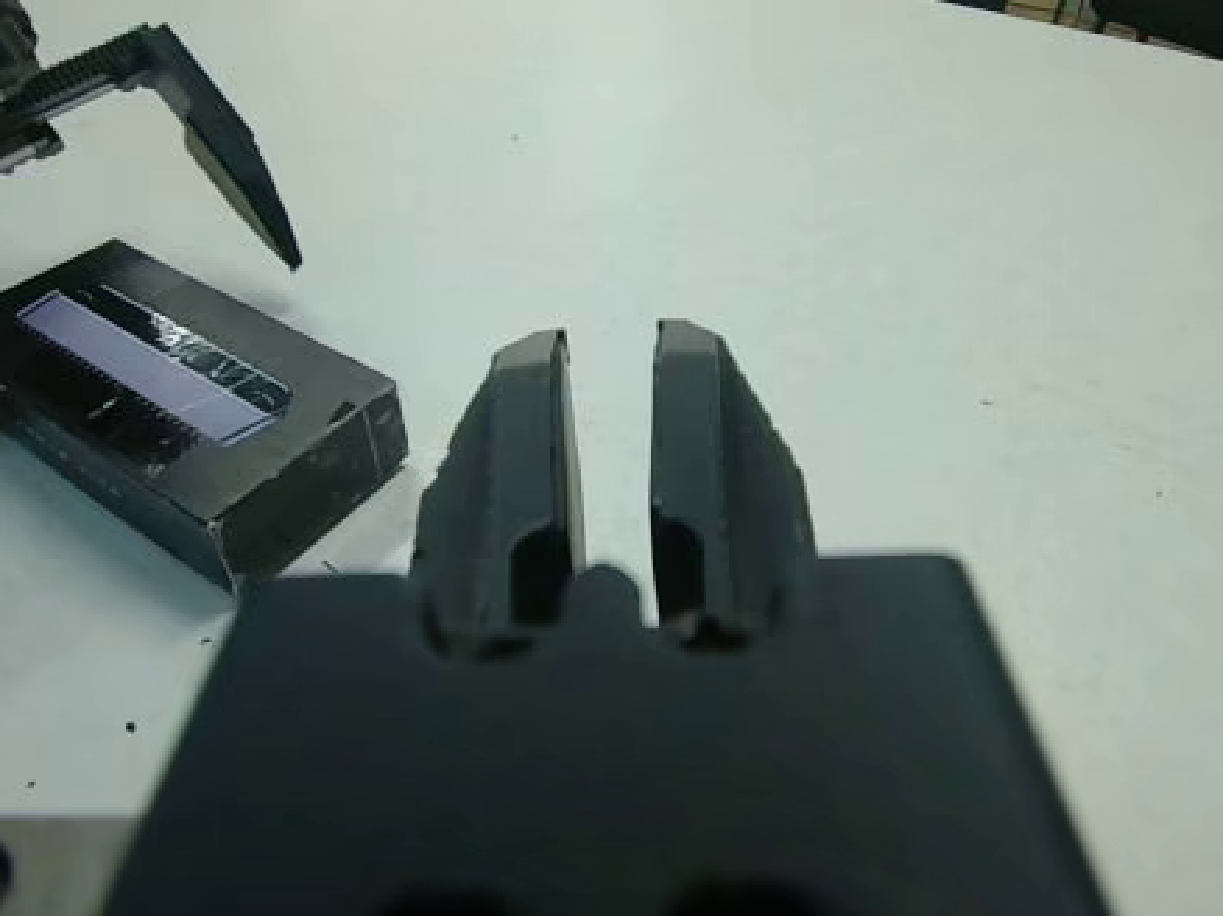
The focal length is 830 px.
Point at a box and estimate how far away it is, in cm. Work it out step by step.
Location: (208, 420)
Opposite edges: (93, 498), (233, 299)
Span in pixels = √((233 − 93)² + (498 − 299)²) = 243 px
Physical span ≈ 6.2 cm
Depth = focal length × physical span ÷ span in pixels = 830 × 6.2 ÷ 243 = 21.2 cm
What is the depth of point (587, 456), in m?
0.22
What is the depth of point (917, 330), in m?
0.27
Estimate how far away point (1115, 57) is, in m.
0.53
